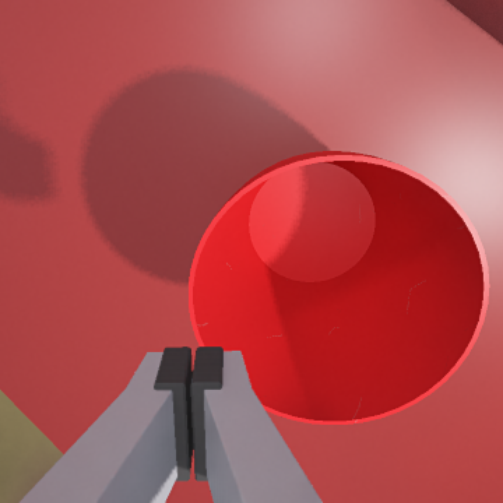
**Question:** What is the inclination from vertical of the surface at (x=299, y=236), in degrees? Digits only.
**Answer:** 90

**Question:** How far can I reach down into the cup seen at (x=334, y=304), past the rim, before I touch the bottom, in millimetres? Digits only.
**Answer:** 92

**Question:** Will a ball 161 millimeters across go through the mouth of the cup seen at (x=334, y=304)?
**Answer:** no

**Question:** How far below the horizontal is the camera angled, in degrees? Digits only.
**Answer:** 70

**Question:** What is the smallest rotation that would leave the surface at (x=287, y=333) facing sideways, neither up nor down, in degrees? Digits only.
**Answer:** 10

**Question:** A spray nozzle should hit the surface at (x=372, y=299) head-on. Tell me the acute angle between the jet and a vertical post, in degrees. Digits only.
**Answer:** 79

